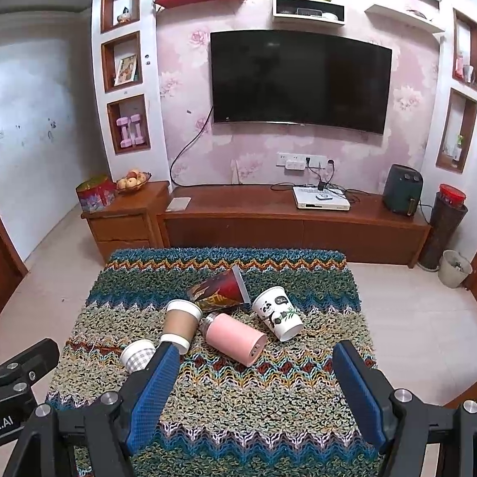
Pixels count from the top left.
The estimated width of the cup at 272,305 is 5.9 cm.
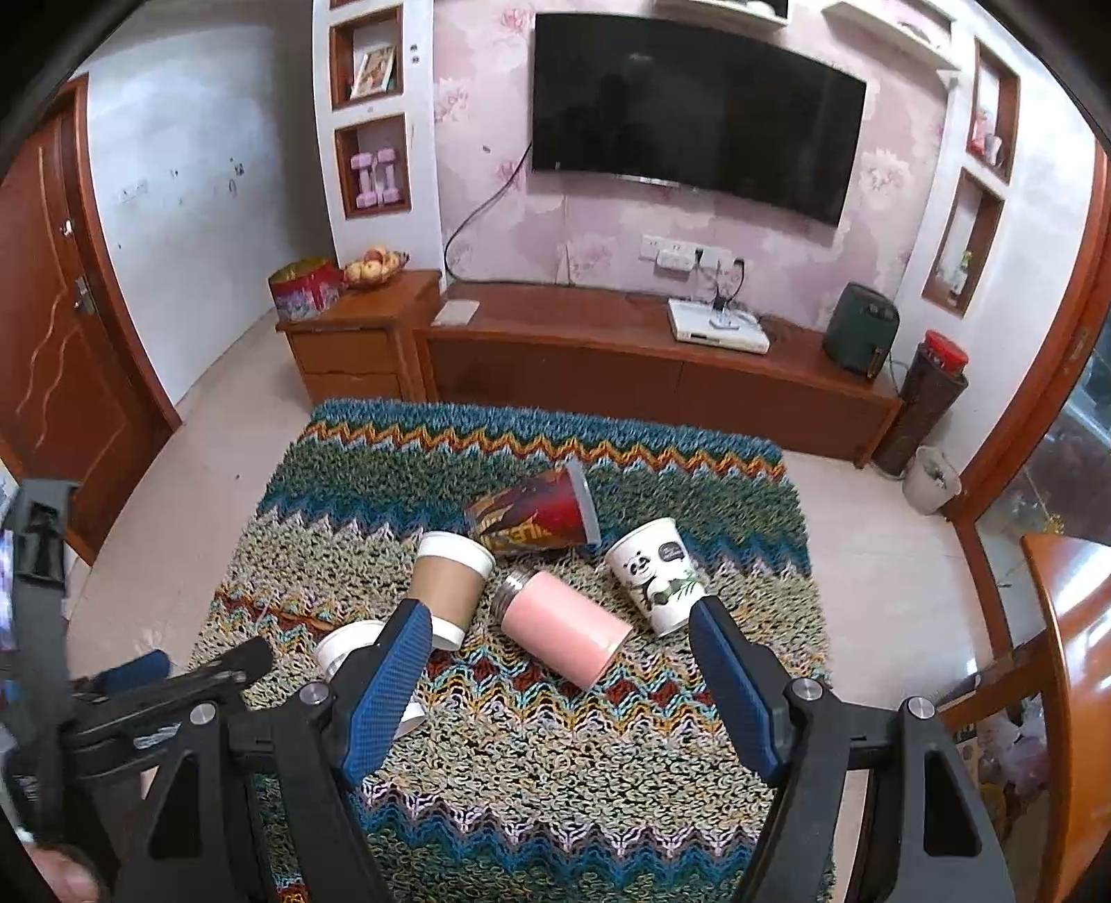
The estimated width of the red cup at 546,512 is 6.4 cm.
